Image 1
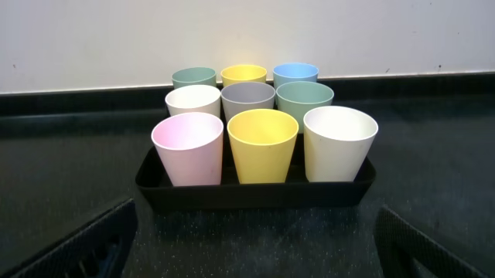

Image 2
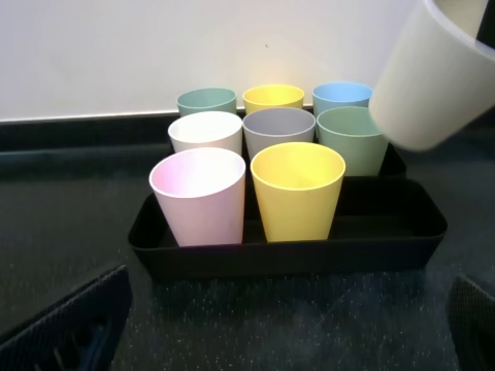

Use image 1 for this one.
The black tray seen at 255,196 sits 270 mm from the camera.
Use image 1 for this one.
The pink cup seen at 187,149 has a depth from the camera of 238 mm.
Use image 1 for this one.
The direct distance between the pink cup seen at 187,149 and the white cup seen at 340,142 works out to 145 mm.
